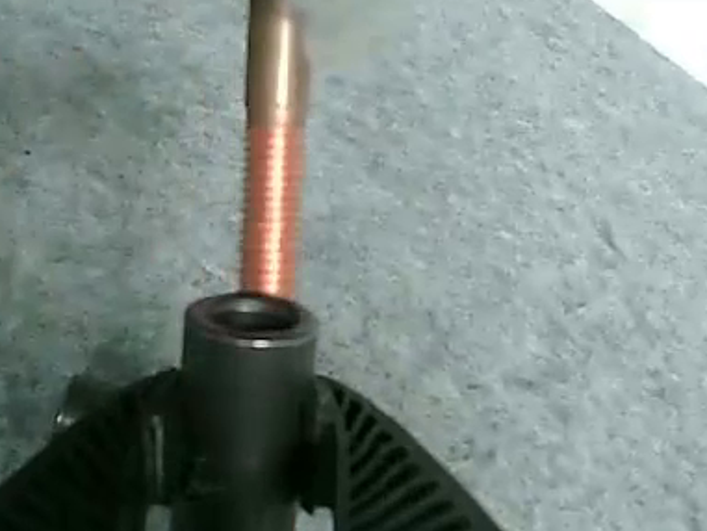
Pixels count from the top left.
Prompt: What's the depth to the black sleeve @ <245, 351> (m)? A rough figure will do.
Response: roughly 0.12 m

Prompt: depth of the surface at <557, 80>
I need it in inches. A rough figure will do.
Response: roughly 15 in

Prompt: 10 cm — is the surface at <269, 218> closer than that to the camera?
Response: no

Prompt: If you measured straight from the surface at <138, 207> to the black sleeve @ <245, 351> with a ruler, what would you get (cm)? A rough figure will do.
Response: roughly 14 cm

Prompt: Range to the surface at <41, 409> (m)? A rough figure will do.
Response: roughly 0.19 m

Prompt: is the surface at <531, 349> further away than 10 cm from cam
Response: yes

